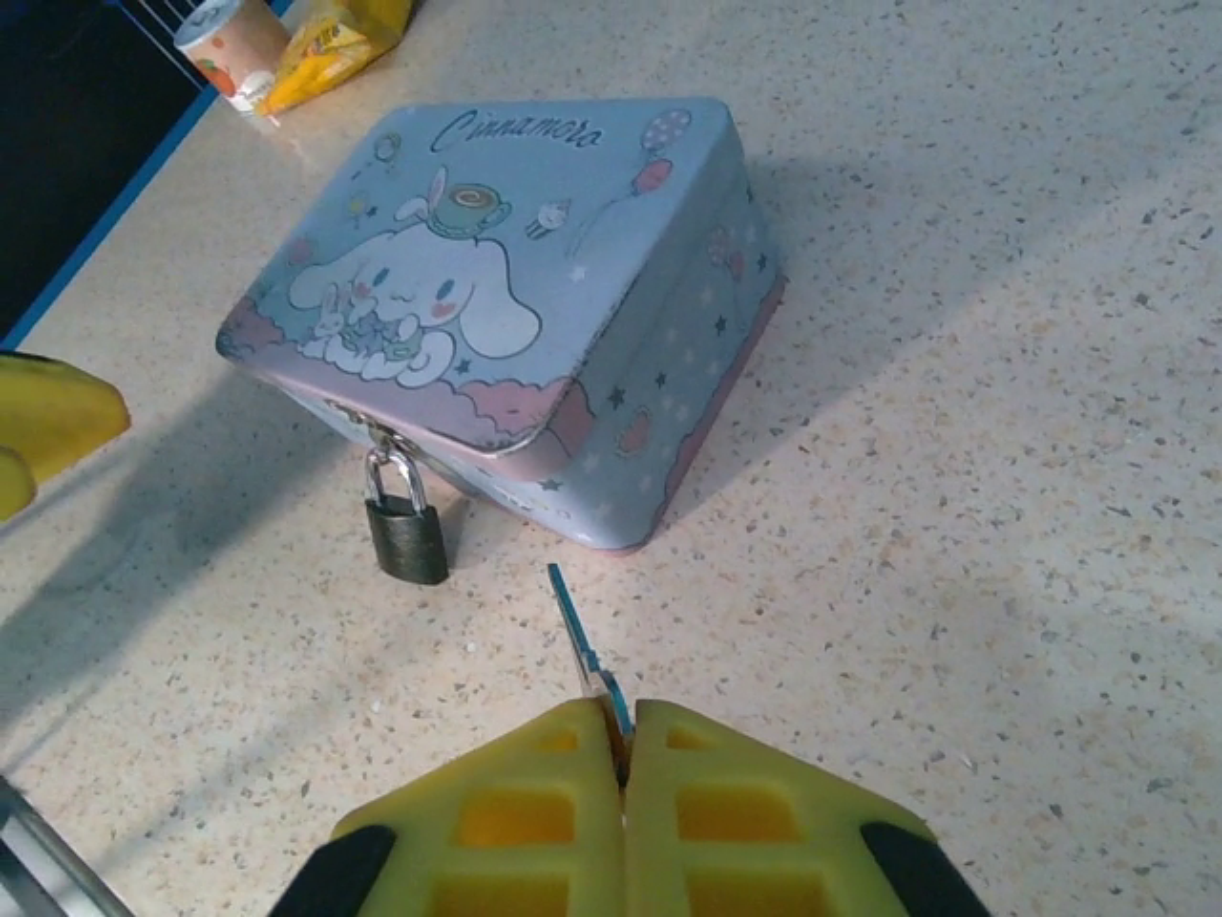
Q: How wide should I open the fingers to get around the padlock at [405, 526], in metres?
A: 0.023 metres.
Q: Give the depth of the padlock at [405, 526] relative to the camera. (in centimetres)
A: 25.8 centimetres.
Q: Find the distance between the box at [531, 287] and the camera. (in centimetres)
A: 21.5 centimetres.
